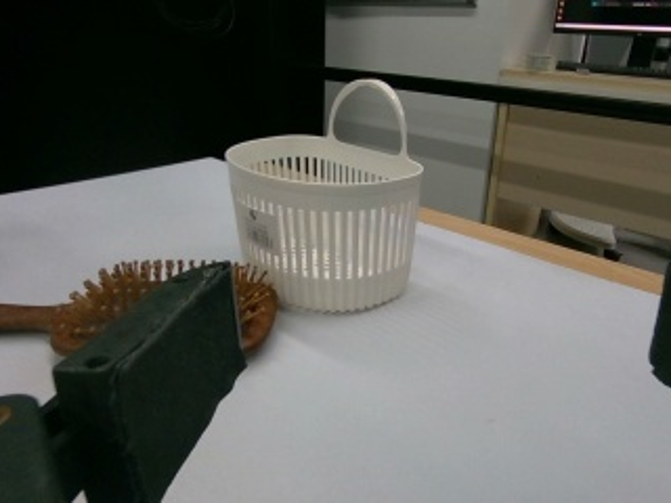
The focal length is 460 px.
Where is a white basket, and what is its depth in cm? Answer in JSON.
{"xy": [326, 193], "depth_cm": 28.7}
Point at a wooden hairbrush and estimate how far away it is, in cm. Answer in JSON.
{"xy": [72, 319], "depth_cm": 28.2}
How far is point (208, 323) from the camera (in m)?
0.078
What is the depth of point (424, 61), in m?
1.523
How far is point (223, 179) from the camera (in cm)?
62.1
